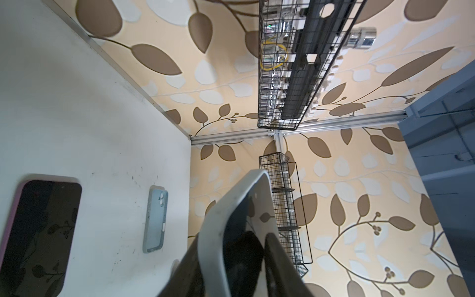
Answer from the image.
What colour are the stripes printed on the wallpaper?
The wallpaper isn't striped; it has a pattern of leaves and branches.
The gripper needs to line up with the empty blue-grey case at (155,218); what side-to-side move does that take? In mm, please.
Left by 222 millimetres
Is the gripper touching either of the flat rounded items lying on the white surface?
No, neither of them
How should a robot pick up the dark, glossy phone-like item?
Gently by its edges, avoiding the glossy face
